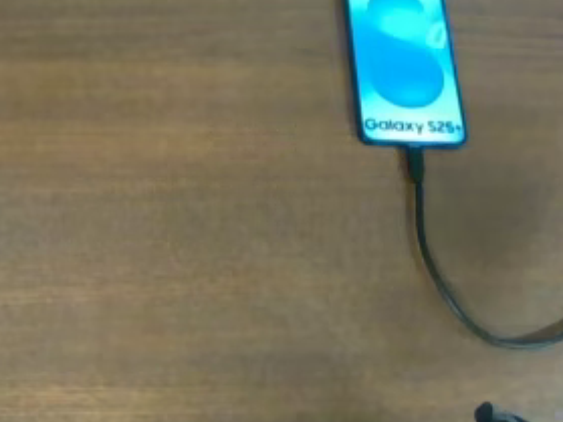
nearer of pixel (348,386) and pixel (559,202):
Pixel (348,386)
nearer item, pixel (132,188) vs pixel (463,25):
Pixel (132,188)
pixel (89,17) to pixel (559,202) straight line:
0.352 m
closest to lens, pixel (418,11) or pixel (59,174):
Pixel (59,174)
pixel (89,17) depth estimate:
0.448 m
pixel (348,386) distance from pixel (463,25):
0.292 m
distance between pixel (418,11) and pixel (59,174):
0.292 m
